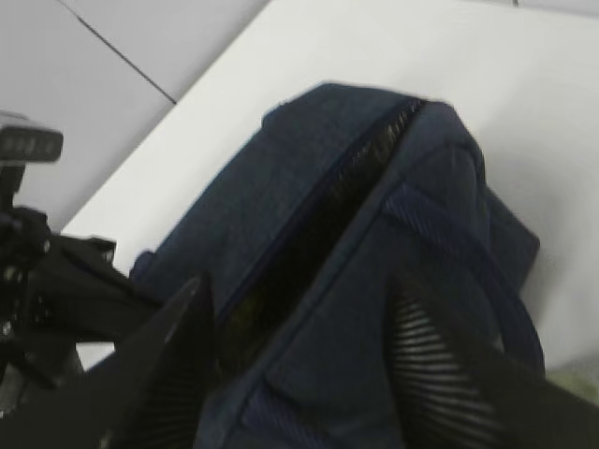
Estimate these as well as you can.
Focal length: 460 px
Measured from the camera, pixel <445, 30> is 0.506 metres away.
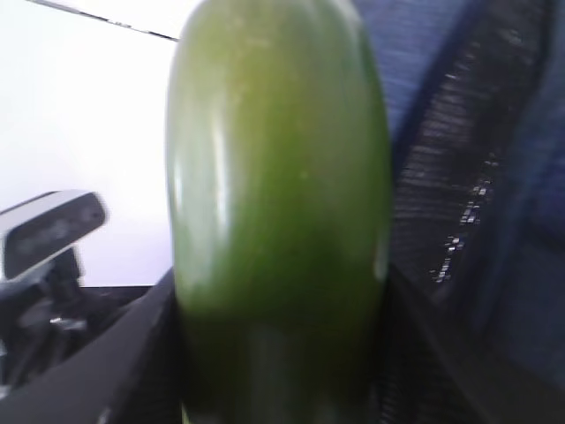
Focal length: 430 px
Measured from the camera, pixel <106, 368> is 0.070 metres away.
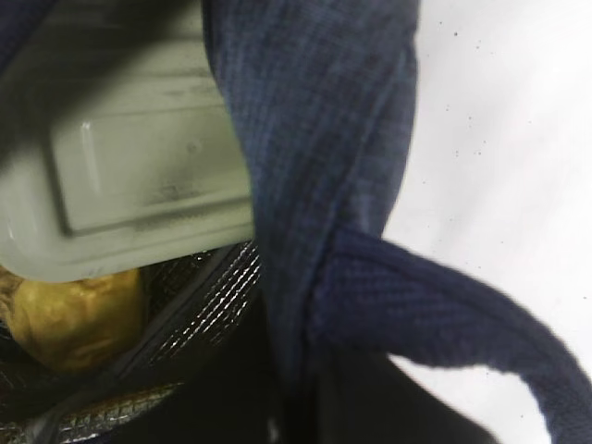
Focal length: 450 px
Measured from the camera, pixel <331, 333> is 0.085 metres away.
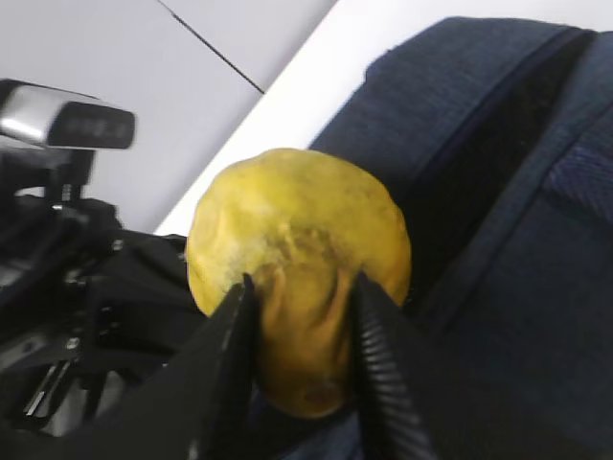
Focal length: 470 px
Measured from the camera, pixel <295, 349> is 0.101 metres away.
